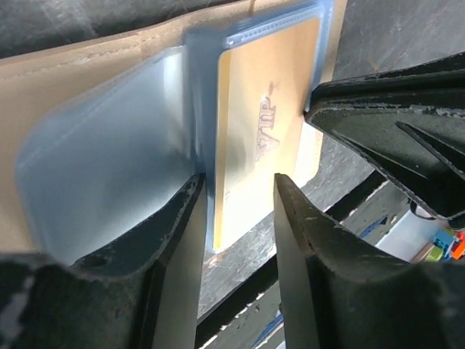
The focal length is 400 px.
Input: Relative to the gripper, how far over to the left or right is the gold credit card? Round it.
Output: Estimate: 1 cm to the right.
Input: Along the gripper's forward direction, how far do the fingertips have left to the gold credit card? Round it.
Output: Estimated 2 cm.
